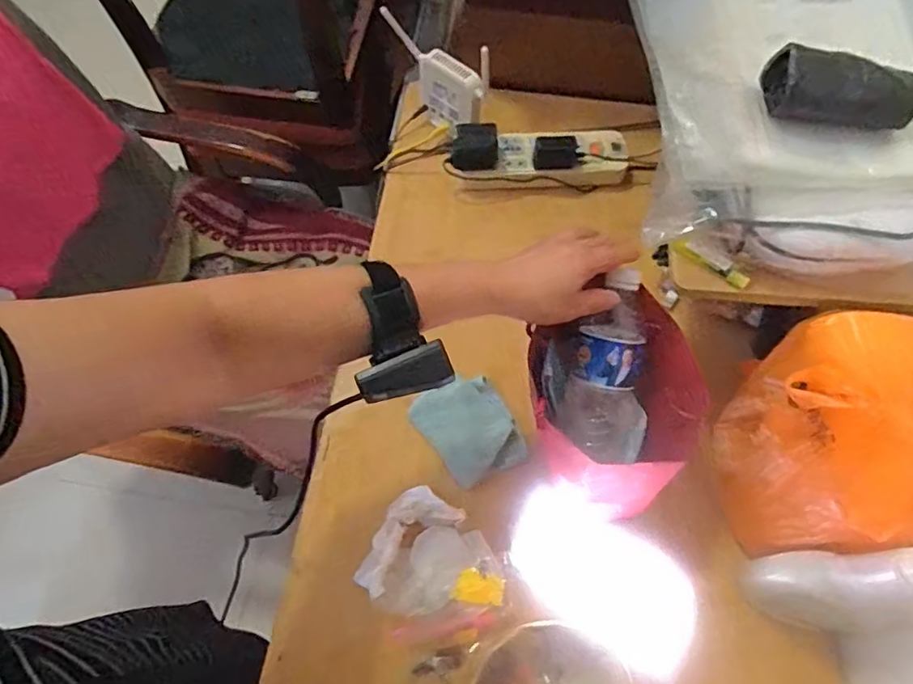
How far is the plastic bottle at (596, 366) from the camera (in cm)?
55.6
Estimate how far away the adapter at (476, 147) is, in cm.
76.2
